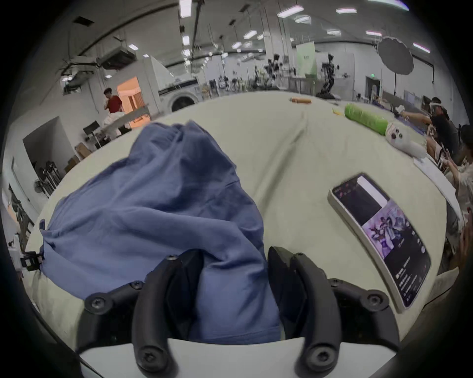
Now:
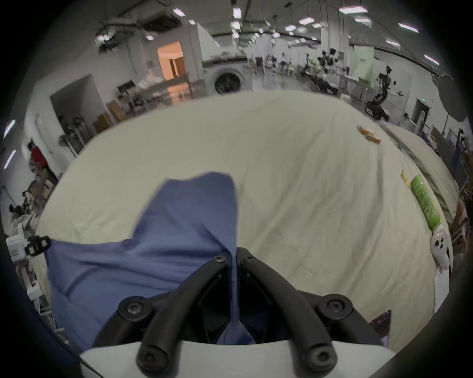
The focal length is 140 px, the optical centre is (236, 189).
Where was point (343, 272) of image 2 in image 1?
[281, 155]
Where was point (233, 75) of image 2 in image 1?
[187, 98]
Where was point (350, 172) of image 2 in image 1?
[276, 116]
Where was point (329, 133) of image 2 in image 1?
[260, 105]
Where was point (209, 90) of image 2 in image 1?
[168, 116]
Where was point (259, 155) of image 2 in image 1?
[201, 126]
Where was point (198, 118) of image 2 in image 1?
hidden
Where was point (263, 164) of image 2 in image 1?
[204, 128]
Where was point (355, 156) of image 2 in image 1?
[282, 110]
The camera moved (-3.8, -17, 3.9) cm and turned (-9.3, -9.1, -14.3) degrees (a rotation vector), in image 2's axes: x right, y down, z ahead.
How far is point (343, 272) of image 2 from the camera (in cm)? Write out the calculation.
In image 1: (281, 155)
Lens distortion: too large to triangulate
Estimated depth ≈ 13.1 cm
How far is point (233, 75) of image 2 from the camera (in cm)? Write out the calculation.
In image 1: (187, 98)
Lens distortion: too large to triangulate
Estimated depth ≈ 145.5 cm
